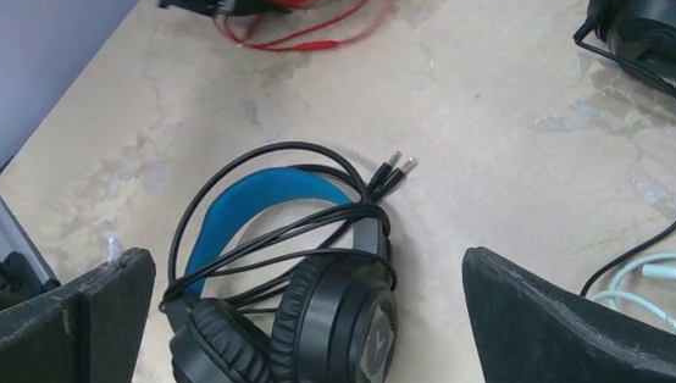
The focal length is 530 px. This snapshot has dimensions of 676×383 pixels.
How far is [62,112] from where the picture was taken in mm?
654

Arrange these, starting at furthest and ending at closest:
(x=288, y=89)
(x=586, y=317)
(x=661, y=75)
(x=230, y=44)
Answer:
(x=230, y=44) > (x=288, y=89) > (x=661, y=75) > (x=586, y=317)

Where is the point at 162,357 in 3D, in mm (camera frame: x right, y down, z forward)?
(-152, 145, 449)

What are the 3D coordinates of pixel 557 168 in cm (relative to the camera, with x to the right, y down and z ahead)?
(15.5, -1.6, 38.3)

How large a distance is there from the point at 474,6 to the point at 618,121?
16.1cm

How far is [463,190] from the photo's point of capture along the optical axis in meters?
0.404

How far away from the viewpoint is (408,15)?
492mm

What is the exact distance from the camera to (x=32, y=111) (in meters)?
0.699

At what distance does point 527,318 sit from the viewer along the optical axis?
0.351 feet

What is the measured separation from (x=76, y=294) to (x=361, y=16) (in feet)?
1.506

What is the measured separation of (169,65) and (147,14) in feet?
0.360

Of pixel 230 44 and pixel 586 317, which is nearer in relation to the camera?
pixel 586 317

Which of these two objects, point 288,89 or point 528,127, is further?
point 288,89

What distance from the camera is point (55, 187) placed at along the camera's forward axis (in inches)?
23.61

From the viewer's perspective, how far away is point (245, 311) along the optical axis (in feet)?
1.393

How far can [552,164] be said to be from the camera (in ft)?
1.265

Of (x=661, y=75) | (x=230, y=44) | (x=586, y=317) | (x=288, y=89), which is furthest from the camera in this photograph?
(x=230, y=44)

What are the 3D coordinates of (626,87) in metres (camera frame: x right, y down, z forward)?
(0.205, -0.074, 0.386)

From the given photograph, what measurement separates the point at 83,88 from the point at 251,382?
19.77 inches

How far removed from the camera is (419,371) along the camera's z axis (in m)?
0.364

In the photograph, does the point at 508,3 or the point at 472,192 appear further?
the point at 508,3

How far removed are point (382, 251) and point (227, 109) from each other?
0.851 feet

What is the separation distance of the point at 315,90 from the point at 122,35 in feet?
1.046
